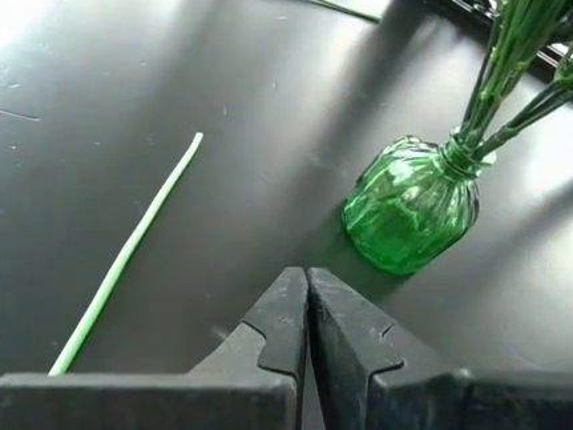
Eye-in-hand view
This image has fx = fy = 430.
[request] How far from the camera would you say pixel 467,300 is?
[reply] roughly 10.5 in
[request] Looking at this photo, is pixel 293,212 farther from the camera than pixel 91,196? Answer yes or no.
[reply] yes
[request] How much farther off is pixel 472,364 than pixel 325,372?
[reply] roughly 6.1 in
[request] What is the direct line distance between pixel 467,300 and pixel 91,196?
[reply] roughly 8.8 in
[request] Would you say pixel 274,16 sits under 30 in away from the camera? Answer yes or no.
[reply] yes
